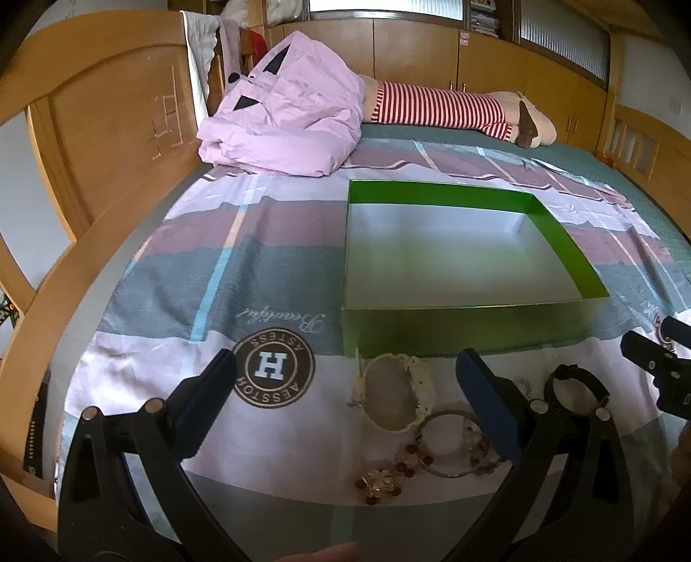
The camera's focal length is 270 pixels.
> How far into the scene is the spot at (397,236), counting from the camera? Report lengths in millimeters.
The spot at (397,236) sits about 352 mm away.
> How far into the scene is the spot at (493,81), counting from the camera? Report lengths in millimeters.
The spot at (493,81) sits about 853 mm away.
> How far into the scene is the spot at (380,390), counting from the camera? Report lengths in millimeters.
The spot at (380,390) sits about 208 mm away.
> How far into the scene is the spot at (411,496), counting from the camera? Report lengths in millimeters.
The spot at (411,496) sits about 140 mm away.
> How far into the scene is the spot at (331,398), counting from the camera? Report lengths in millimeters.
The spot at (331,398) sits about 204 mm away.
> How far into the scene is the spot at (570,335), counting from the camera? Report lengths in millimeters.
The spot at (570,335) sits about 203 mm away.
